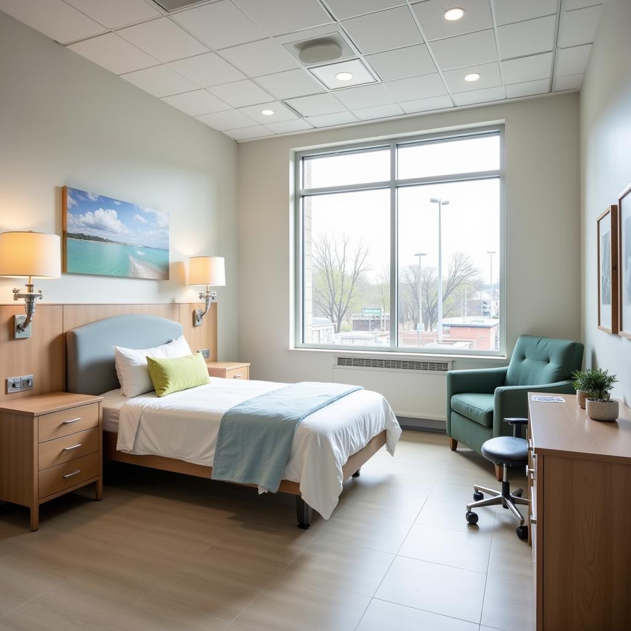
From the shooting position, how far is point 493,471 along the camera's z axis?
3.86 meters

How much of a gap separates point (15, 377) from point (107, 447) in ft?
2.53

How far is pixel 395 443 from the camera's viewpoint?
384 cm

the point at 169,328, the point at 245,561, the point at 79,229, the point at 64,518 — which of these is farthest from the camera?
the point at 169,328

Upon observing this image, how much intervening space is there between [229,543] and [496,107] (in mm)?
4462

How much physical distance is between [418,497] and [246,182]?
13.4 feet

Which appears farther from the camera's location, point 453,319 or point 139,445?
point 453,319

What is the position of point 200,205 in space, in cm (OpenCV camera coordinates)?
(-121, -116, 520)

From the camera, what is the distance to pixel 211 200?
5.40 m

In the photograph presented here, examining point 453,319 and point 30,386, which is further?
point 453,319

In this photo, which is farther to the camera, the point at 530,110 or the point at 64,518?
the point at 530,110

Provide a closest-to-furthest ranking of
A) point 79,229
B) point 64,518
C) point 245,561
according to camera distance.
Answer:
1. point 245,561
2. point 64,518
3. point 79,229

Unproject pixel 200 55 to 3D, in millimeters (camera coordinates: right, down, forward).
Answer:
(-882, -1997, 3788)

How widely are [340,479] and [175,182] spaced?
3341 millimetres

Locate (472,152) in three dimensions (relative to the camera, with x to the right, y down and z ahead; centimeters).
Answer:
(161, -167, 505)

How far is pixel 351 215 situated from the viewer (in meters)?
5.59

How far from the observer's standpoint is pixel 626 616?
5.71ft

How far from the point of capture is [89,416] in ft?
10.6

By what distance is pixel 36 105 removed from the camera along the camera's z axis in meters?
3.47

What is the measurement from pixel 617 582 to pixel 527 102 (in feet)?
13.9

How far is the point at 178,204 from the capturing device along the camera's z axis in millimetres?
4848

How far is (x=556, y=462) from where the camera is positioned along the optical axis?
71.7 inches

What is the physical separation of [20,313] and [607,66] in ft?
13.4
